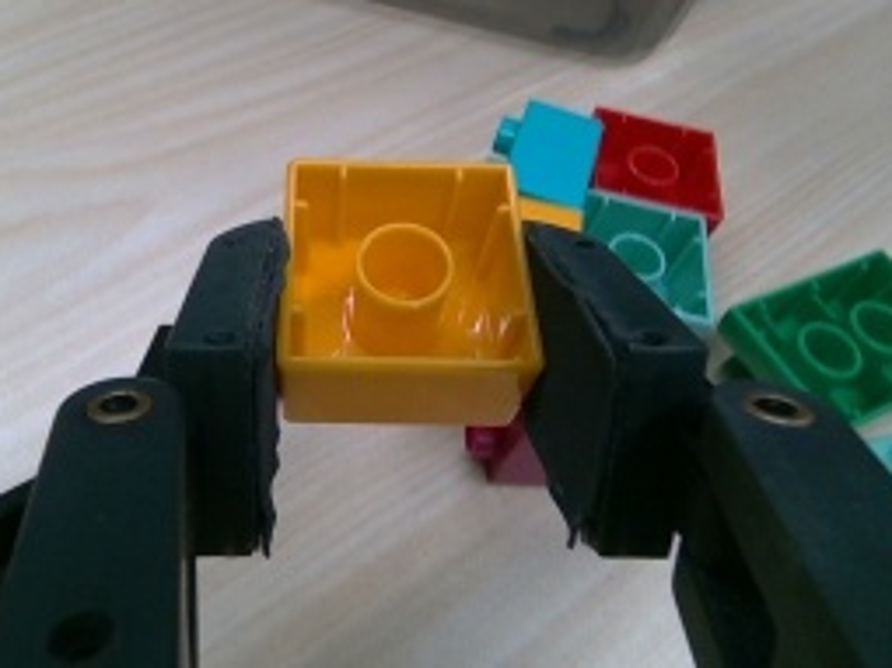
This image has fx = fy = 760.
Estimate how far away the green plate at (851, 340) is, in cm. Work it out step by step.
Real span ≈ 3.2 cm
Edges: (822, 274), (887, 410)
Apparent span = √((887 − 822)² + (410 − 274)²) = 151 px
Distance = focal length × real span ÷ apparent span = 760 × 3.2 ÷ 151 = 16.1 cm
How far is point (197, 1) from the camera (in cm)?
25.1
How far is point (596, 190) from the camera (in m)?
0.182
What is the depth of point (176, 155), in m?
0.209
